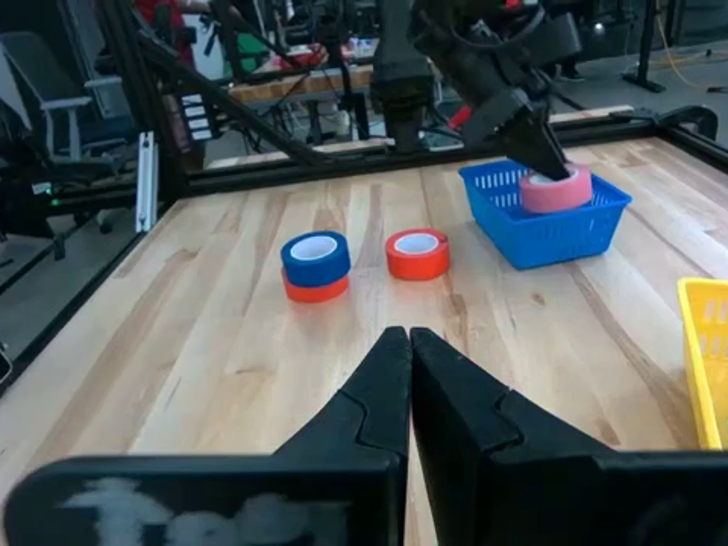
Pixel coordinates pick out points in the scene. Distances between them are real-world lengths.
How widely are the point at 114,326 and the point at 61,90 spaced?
129.63 inches

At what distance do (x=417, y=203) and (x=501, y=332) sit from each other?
0.894 feet

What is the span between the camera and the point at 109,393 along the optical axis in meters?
0.39

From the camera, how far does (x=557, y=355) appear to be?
35.3 cm

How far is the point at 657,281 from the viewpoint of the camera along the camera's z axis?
409mm

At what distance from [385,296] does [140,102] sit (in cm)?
50.5

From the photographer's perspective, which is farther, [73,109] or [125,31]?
[73,109]

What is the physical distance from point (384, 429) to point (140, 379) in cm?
38.5

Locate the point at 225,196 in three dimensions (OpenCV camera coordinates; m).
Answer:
(-0.210, -0.116, 0.751)

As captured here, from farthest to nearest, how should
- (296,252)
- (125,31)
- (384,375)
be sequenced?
(125,31)
(296,252)
(384,375)

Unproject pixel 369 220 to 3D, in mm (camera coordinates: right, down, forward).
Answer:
(6, -63, 599)

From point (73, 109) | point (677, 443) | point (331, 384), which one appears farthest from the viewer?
point (73, 109)

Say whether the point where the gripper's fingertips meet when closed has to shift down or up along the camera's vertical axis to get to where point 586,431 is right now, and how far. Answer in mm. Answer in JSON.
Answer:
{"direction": "down", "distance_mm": 77}

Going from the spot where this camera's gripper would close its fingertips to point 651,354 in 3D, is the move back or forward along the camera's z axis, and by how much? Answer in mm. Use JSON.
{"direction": "forward", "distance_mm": 231}

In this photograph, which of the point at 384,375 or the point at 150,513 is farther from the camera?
the point at 384,375

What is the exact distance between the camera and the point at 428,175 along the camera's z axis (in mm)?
697

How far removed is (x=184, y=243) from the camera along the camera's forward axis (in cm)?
62.0

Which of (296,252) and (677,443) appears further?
(296,252)

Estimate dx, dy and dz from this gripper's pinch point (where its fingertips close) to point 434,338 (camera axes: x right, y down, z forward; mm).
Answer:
(2, -5, -10)

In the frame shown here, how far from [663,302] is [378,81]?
0.46 meters

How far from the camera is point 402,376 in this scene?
0.263 ft

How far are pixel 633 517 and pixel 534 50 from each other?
433 mm

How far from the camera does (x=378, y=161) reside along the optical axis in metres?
0.73

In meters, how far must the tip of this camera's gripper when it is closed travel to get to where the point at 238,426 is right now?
0.26

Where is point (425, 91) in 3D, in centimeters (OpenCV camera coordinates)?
(8.6, -25.4, 69.0)

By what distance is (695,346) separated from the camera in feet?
0.87

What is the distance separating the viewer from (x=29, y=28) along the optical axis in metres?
3.22
